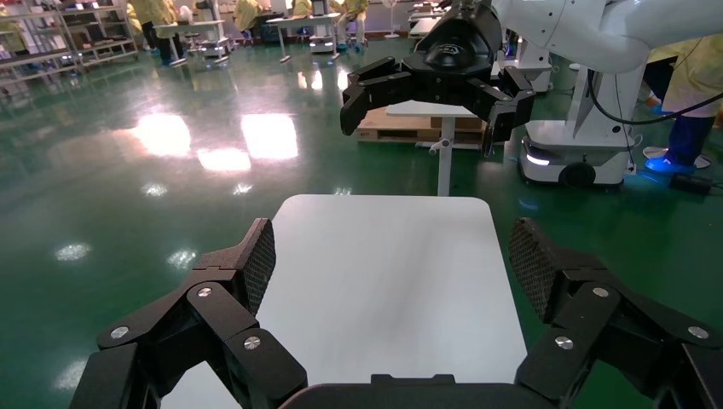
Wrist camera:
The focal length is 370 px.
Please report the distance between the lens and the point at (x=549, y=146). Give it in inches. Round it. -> Close to 75in.
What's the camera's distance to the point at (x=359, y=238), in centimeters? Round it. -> 88cm or so.
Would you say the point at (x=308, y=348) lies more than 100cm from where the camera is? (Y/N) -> N.
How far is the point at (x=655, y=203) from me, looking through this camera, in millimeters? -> 1968mm or so.
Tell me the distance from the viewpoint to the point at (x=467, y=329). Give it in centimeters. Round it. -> It's roughly 66cm from the lens.
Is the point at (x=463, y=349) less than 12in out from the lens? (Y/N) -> N.
